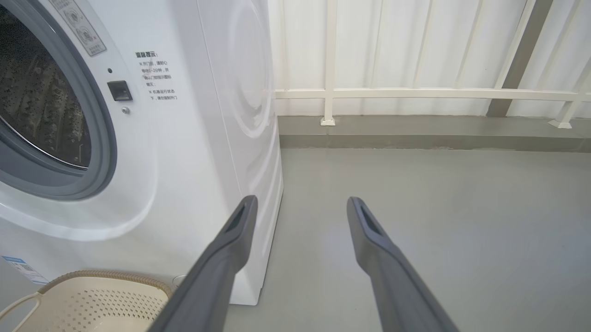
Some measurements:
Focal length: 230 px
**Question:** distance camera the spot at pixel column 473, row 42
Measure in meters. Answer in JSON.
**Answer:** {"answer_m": 0.898}

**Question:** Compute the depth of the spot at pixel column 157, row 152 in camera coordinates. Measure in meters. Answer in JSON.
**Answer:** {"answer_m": 0.271}

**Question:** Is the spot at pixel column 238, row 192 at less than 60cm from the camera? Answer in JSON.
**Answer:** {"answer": true}

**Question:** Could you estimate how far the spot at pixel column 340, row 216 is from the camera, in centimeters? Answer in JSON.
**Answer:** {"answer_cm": 69.2}

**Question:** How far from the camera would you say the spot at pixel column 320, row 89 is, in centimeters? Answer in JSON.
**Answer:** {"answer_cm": 99.0}

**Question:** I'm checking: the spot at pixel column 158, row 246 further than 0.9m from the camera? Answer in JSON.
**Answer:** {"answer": false}

